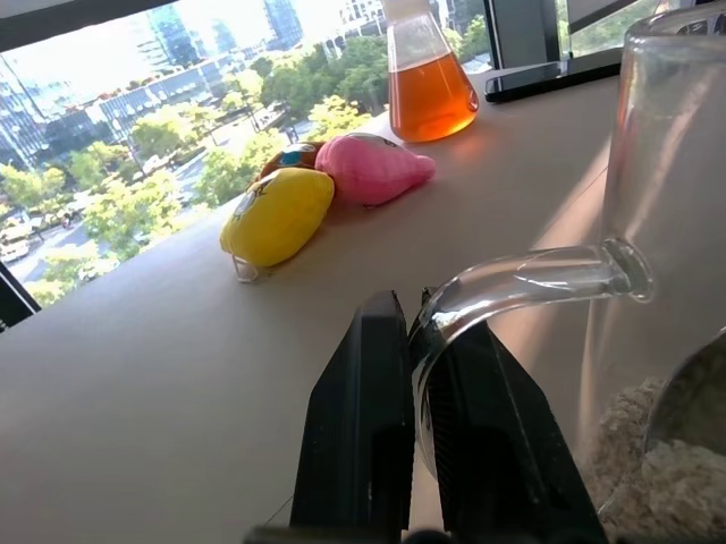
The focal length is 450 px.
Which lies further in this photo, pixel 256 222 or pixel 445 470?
pixel 256 222

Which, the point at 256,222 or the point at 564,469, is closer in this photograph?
the point at 564,469

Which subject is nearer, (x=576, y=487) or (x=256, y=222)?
(x=576, y=487)

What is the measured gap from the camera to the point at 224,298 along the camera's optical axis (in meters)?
0.356

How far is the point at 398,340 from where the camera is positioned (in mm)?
74

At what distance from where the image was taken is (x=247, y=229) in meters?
0.345

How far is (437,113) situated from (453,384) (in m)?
0.452

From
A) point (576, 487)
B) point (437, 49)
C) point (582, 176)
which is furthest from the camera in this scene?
point (437, 49)

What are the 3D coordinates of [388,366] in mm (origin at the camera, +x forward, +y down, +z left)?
(70, 14, -3)

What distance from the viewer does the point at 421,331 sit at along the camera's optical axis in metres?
0.079

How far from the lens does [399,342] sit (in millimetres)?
74

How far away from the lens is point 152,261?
0.485 meters

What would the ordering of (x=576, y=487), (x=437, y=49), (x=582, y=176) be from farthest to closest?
1. (x=437, y=49)
2. (x=582, y=176)
3. (x=576, y=487)

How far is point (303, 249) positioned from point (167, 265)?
172mm

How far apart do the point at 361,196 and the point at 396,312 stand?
316 mm

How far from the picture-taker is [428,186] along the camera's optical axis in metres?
0.399

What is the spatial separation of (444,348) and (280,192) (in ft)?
0.975

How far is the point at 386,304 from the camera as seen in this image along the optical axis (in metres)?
0.083

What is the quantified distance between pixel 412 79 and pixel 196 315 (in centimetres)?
31.4

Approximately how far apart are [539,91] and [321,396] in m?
0.544

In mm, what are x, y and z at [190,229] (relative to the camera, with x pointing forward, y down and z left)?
(526, -55, 204)

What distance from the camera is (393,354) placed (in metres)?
0.072

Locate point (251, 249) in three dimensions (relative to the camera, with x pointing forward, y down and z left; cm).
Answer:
(35.0, -2.1, 8.8)
